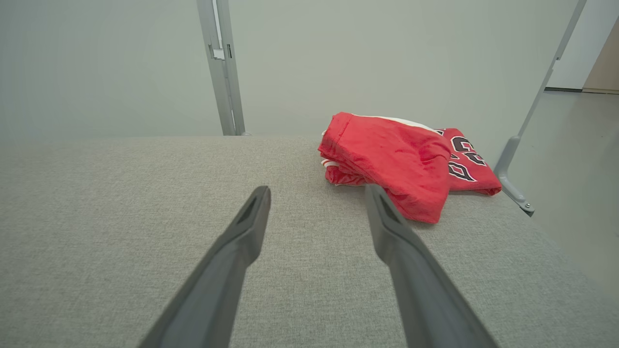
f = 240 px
[request] By what amount is the frame leg at pixel column 507, row 156 deeper than the garment at pixel column 401, row 162?
[reply] 53.4 centimetres
[request] what's the gap in depth from the surface at column 359, row 282 to the surface at column 290, row 195
[reply] 8.8 centimetres
[request] Give me the range from the camera to the surface at column 452, row 59.
[reply] 64.0 centimetres
[request] Give me the range from the camera to the surface at column 387, row 133.
[reply] 30.6 centimetres
[request] Given 16 centimetres, is the surface at column 524, row 283 nearer the camera than that?
[reply] no
[request] Depth of the surface at column 98, row 42 minus depth of the surface at column 326, row 260?
[reply] 34.5 centimetres
[request] I'd like to know the distance between the frame leg at pixel column 507, row 156 and the garment at pixel column 401, row 162.
[reply] 79.7 centimetres
